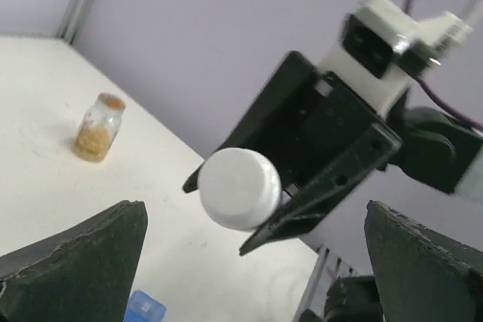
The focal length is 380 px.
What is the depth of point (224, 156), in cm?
21.3
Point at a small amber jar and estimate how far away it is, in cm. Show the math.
Location: (102, 121)
Opposite edges: (83, 159), (114, 96)
Size in pixels = sqrt((114 - 83)**2 + (159 - 96)**2) = 70 px
Real size ~ 10.2 cm
Depth = focal length * real size / size in pixels = 380 * 10.2 / 70 = 55.4 cm
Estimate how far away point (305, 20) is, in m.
0.672
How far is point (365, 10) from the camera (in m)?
0.233
